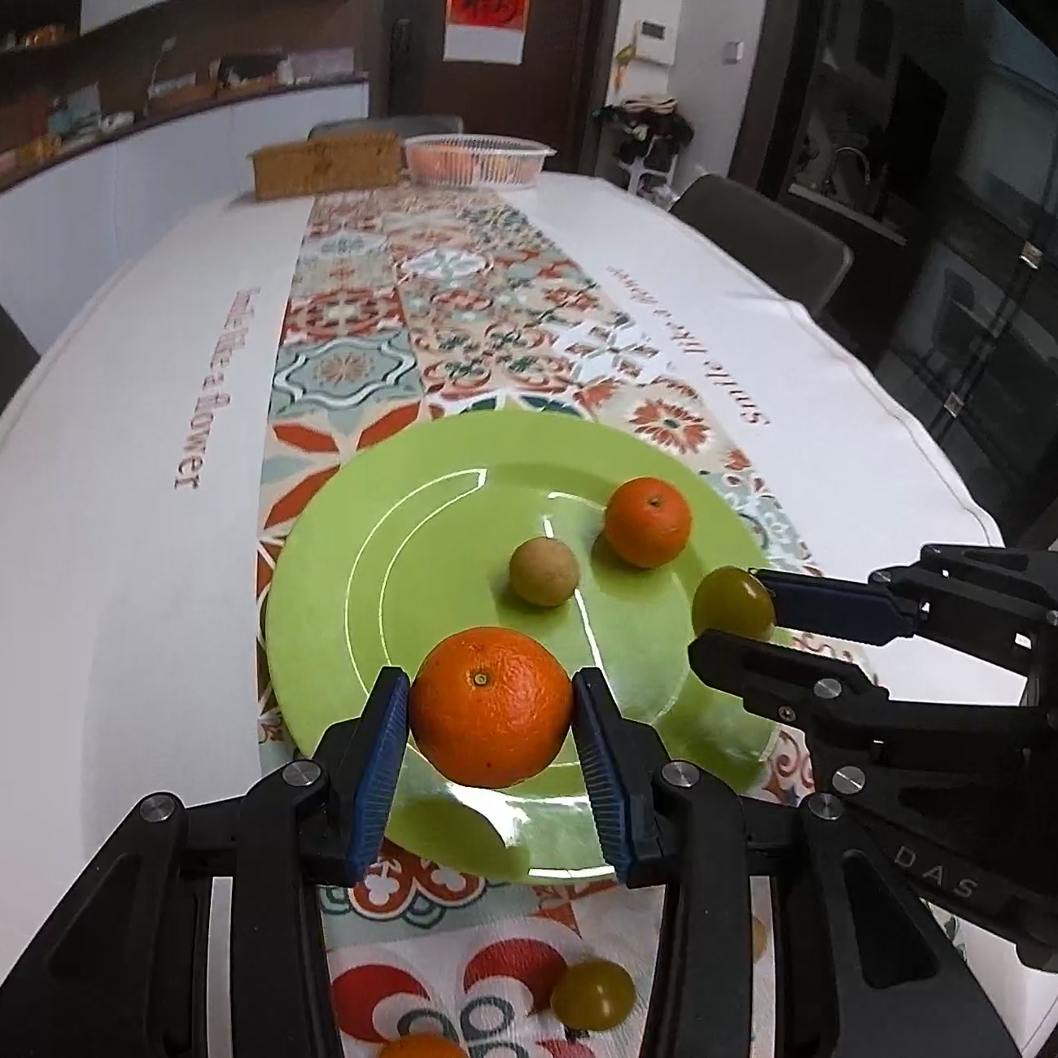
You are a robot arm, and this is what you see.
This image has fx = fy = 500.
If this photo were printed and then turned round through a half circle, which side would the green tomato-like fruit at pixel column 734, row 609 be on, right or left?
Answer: left
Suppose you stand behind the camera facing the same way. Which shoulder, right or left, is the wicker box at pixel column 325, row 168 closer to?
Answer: left
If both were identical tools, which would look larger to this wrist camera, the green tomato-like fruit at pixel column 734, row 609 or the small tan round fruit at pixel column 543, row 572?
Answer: the green tomato-like fruit
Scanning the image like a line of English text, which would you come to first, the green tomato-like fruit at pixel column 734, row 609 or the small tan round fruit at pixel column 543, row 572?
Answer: the small tan round fruit
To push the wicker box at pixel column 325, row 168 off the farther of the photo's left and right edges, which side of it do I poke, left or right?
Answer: left
